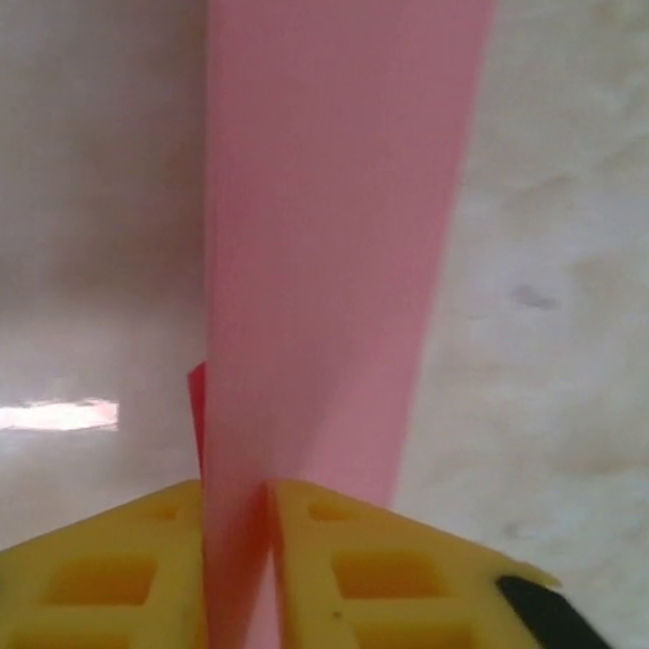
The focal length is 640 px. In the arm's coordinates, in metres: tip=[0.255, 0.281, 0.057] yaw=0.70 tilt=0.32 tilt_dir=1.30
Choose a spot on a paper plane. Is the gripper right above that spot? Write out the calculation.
Paper plane: pixel (355, 117)
Going straight down, the gripper lands at: (247, 508)
Error right in the image ≈ 0.039 m
Error up in the image ≈ 0.054 m
Image right, in the arm's axes = (cos(yaw), sin(yaw)) = (cos(0.70), sin(0.70)) = (0.765, 0.644)
Image up, in the arm's axes = (-sin(yaw), cos(yaw)) = (-0.644, 0.765)
Move = error right × image right + error up × image up = 0.039 × (0.765, 0.644) + 0.054 × (-0.644, 0.765) = (-0.005, 0.066) m
Goal = tip + move = (0.255, 0.281) + (-0.005, 0.066) = (0.250, 0.347) m
Length of the move = √((-0.005)² + 0.066²) = 0.066 m
Lined up (within 0.02 m)? 0.066 ≥ 0.02, so no
